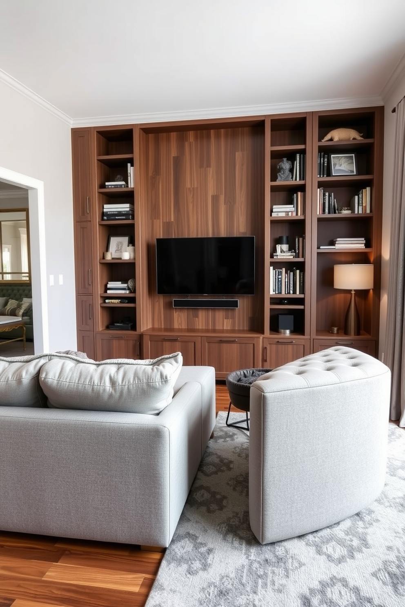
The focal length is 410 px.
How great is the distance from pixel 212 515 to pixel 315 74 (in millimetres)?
3557

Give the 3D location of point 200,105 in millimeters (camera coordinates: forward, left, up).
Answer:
(4227, 23, 2053)

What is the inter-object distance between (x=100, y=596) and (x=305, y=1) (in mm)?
3336

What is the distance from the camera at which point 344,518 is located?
6.30 feet

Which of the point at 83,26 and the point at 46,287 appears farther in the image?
the point at 46,287

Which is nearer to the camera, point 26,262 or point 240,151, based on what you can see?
point 240,151

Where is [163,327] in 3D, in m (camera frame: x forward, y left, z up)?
(4.88, 0.47, -0.29)

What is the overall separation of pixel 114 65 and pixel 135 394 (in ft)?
9.58

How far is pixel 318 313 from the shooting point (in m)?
4.51

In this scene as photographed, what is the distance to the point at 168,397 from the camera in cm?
183

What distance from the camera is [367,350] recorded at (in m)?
4.12

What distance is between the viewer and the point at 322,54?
3.22 meters

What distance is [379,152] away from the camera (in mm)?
4035

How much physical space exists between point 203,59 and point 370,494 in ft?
10.8

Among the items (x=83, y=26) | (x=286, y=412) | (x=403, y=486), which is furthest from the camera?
(x=83, y=26)

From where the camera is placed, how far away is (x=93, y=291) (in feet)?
15.3

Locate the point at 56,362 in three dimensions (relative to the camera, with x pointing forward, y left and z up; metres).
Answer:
(1.82, 0.65, -0.26)

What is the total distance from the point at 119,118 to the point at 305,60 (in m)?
2.10

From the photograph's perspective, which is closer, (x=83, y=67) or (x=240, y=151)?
(x=83, y=67)

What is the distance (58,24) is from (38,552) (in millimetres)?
3175

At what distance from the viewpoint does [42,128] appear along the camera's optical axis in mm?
4078

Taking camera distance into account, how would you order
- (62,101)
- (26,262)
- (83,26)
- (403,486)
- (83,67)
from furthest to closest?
(26,262) > (62,101) > (83,67) > (83,26) > (403,486)

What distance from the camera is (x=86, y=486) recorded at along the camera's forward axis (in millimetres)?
1697
